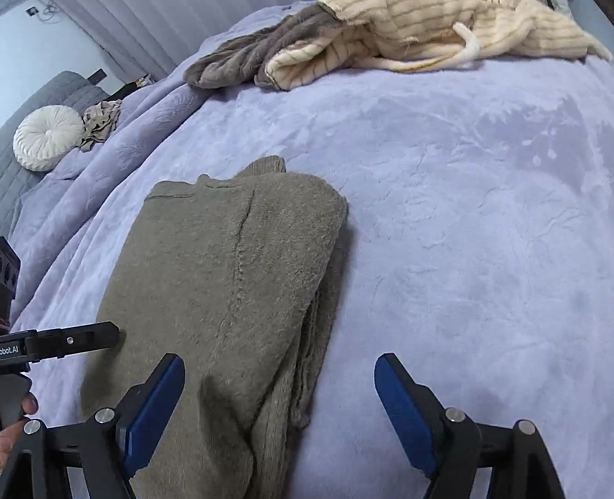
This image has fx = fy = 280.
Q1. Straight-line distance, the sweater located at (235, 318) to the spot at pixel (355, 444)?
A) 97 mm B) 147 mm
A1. A) 97 mm

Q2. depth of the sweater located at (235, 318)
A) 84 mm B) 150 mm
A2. B) 150 mm

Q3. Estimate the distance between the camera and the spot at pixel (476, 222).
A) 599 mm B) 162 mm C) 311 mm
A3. B) 162 mm

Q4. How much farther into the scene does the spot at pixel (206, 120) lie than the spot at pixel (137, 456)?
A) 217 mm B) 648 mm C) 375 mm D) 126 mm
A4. C) 375 mm

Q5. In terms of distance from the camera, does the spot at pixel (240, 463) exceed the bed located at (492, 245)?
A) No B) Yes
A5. A) No

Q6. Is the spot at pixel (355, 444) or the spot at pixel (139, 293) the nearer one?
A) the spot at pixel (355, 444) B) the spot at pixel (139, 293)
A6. A) the spot at pixel (355, 444)

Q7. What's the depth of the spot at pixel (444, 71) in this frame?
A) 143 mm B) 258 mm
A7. B) 258 mm

